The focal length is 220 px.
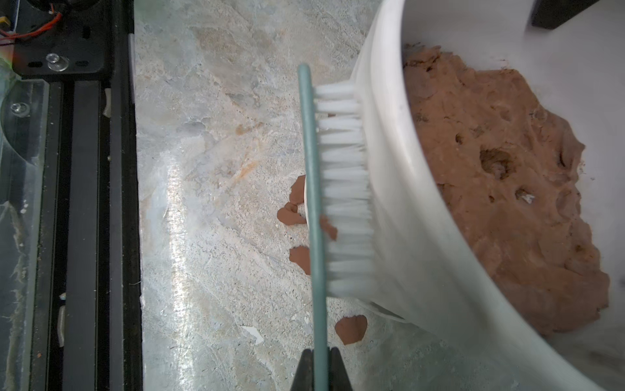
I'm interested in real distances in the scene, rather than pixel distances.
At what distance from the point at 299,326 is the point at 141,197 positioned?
17.9 cm

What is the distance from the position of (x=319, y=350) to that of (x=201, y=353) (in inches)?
6.82

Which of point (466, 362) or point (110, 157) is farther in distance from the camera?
point (466, 362)

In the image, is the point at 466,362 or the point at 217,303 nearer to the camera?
the point at 217,303

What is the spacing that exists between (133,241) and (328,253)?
19.7 centimetres

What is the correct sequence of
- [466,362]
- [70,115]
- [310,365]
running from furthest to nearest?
1. [466,362]
2. [70,115]
3. [310,365]

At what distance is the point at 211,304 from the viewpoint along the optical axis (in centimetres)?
19.3

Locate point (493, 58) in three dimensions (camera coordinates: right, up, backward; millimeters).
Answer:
(112, 80, -138)

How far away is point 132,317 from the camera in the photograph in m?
0.18

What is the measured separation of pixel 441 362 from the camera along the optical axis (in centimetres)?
22.7

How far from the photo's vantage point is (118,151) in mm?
196

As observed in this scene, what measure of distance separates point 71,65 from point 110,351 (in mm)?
231

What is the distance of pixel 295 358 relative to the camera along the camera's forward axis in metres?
0.20

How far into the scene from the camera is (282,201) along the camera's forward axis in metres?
0.21

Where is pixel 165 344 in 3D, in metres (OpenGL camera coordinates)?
(-0.126, -0.117, -0.183)

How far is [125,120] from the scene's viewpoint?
0.20 metres

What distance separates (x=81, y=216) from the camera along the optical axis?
0.18 m
